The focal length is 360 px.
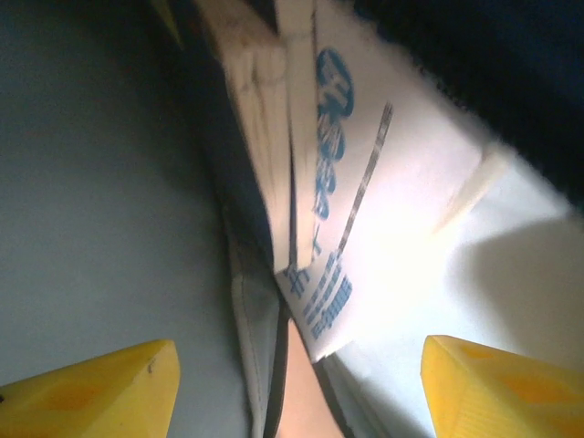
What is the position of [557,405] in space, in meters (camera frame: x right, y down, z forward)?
(0.044, 0.030, 0.059)

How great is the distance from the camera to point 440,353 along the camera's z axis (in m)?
0.08

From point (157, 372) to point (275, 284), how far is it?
176 mm

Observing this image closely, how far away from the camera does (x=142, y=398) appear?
0.241ft

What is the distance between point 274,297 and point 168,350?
16.8 centimetres

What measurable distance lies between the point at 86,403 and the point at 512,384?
7.7 centimetres

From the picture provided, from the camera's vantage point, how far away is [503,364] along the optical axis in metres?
0.07

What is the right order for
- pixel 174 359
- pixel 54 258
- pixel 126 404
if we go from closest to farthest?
1. pixel 126 404
2. pixel 174 359
3. pixel 54 258

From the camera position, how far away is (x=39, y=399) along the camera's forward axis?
6.4 centimetres

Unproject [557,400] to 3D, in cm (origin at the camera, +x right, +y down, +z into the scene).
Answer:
(4.6, 3.1, 6.2)

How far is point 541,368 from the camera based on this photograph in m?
0.07

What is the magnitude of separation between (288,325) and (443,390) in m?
0.18

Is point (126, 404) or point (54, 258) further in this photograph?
point (54, 258)

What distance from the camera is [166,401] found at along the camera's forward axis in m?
0.09

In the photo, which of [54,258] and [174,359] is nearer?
[174,359]

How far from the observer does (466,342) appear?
0.273 feet

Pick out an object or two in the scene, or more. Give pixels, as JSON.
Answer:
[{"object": "white booklet", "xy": [365, 209]}]

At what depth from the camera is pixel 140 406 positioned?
0.07m
